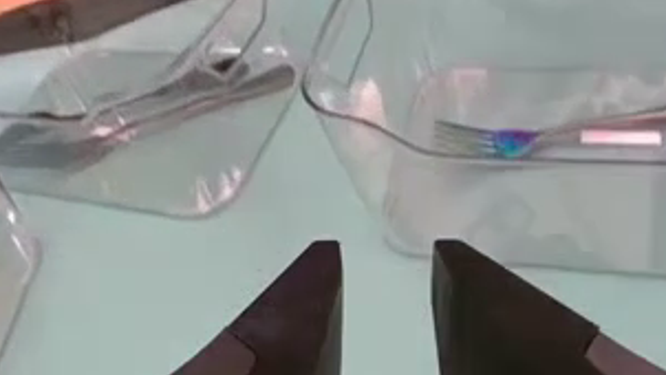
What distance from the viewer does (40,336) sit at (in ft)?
1.293

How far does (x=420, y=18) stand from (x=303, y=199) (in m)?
0.131

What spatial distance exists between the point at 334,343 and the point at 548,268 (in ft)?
0.936

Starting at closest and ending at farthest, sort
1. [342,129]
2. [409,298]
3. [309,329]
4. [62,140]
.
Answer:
[309,329] → [342,129] → [409,298] → [62,140]

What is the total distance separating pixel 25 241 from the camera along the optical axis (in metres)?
0.445

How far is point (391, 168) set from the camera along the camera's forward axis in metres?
0.315

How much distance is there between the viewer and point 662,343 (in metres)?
0.308

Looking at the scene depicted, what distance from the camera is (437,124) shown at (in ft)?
1.401

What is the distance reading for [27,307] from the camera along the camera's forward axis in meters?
0.410

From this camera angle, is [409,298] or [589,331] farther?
[409,298]

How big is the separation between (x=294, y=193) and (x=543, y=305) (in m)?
0.339

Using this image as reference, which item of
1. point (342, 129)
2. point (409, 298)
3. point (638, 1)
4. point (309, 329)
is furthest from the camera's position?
point (638, 1)

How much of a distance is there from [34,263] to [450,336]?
0.392 m

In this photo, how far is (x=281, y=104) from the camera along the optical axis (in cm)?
47.4

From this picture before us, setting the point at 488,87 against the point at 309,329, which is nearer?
the point at 309,329

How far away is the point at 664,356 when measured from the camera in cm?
30.4

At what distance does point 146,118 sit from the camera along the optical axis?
0.495 m

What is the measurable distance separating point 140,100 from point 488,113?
9.67 inches

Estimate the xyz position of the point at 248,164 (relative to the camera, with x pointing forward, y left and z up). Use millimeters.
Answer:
(443, 53, 15)

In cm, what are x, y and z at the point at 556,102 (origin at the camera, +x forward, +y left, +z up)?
(41.6, -13.0, 5.0)

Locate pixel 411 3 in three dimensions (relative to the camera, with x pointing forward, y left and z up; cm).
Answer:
(42.0, -4.6, 11.0)

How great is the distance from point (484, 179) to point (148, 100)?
287 millimetres

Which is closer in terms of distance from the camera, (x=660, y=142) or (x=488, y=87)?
(x=660, y=142)
